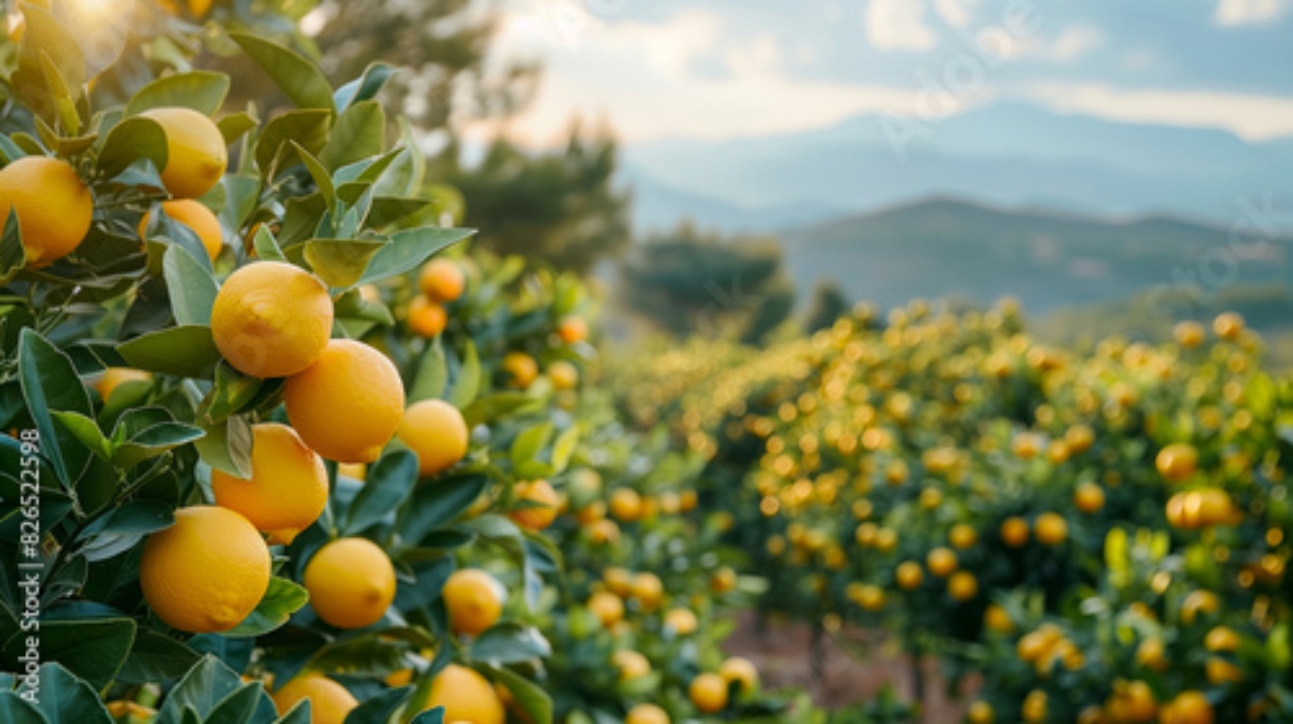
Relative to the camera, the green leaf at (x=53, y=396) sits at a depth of 0.676 m.
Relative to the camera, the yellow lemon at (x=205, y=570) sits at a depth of 0.675 m.
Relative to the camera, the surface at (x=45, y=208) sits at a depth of 0.685 m.
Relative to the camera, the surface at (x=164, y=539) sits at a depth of 0.677 m.
